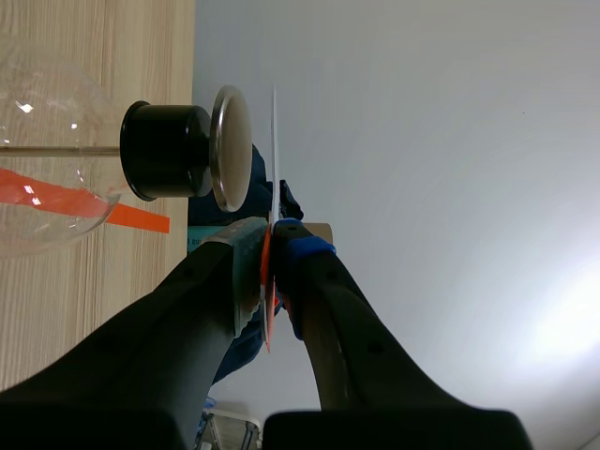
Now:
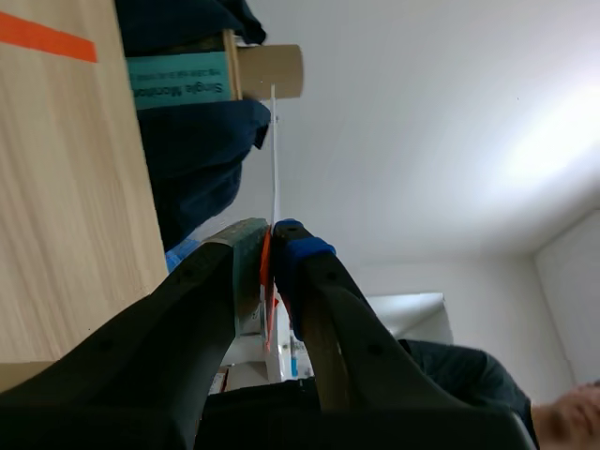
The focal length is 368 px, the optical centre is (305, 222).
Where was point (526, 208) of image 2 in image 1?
[561, 391]
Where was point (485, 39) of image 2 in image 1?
[494, 224]
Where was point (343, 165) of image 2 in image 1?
hidden
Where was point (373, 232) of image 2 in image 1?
hidden
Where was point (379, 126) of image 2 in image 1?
[398, 292]
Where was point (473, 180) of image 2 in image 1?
[498, 354]
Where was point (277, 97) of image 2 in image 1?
hidden
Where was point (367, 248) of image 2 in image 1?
hidden
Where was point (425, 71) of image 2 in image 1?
[441, 247]
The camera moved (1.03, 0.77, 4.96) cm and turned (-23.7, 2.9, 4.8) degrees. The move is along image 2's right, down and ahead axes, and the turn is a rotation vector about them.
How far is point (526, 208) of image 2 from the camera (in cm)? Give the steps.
In image 1: (561, 391)
Lens distortion: small
With the camera's turn undone = (561, 391) rotated by (23.7, -2.9, -4.8) degrees = (521, 208)
Disparity in x = 521 - 526 = -5 px, too small to triangulate
Depth by eye: about 185.9 cm
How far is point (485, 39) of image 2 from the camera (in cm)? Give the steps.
In image 1: (494, 224)
Lens distortion: small
With the camera's turn undone = (494, 224) rotated by (23.7, -2.9, -4.8) degrees = (481, 48)
Disparity in y = 48 - 39 = 9 px, too small to triangulate
Depth by eye: about 98.6 cm
